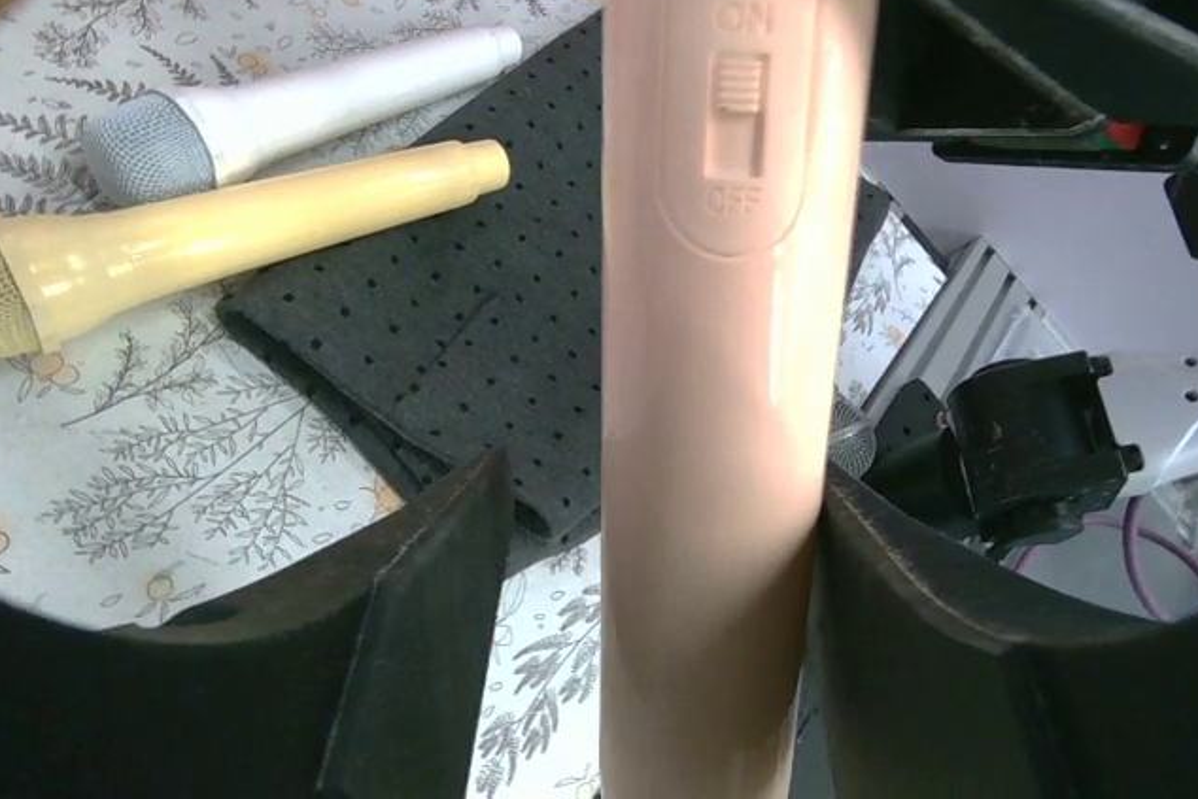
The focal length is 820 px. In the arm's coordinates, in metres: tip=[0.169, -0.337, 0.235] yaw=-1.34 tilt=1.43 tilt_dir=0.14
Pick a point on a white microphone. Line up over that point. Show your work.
White microphone: at (186, 138)
Where the gripper would land: (653, 456)
Offset right in the image ≈ -0.107 m
Offset up in the image ≈ 0.171 m
Image right, in the arm's axes = (cos(yaw), sin(yaw)) = (cos(-1.34), sin(-1.34)) = (0.229, -0.973)
Image up, in the arm's axes = (-sin(yaw), cos(yaw)) = (0.973, 0.229)
Move = offset right × image right + offset up × image up = -0.107 × (0.229, -0.973) + 0.171 × (0.973, 0.229) = (0.142, 0.143) m
New position = tip + move = (0.169, -0.337) + (0.142, 0.143) = (0.311, -0.194) m
Distance to move = √(0.142² + 0.143²) = 0.202 m
Lined up before moving (within 0.02 m)? 0.202 ≥ 0.02, so no
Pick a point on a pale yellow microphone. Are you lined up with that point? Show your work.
Pale yellow microphone: at (12, 284)
Where the gripper would land: (653, 456)
Offset right in the image ≈ -0.135 m
Offset up in the image ≈ 0.092 m
Image right, in the arm's axes = (cos(yaw), sin(yaw)) = (cos(-1.34), sin(-1.34)) = (0.229, -0.973)
Image up, in the arm's axes = (-sin(yaw), cos(yaw)) = (0.973, 0.229)
Move = offset right × image right + offset up × image up = -0.135 × (0.229, -0.973) + 0.092 × (0.973, 0.229) = (0.059, 0.152) m
New position = tip + move = (0.169, -0.337) + (0.059, 0.152) = (0.228, -0.185) m
Distance to move = √(0.059² + 0.152²) = 0.163 m
Lined up (within 0.02 m)? 0.163 ≥ 0.02, so no
